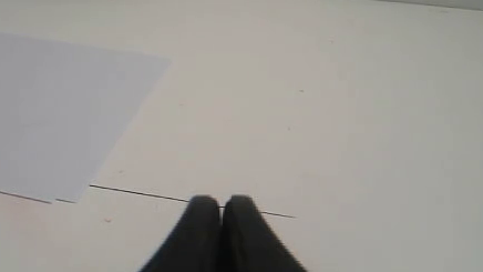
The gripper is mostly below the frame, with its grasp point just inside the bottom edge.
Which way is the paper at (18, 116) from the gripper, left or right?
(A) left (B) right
(A)
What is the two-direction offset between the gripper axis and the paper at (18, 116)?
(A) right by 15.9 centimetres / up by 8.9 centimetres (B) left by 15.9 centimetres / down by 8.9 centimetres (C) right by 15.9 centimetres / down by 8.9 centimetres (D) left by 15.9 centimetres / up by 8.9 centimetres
(B)
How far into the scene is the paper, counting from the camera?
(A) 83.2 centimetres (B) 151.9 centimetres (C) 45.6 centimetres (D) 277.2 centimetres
(C)
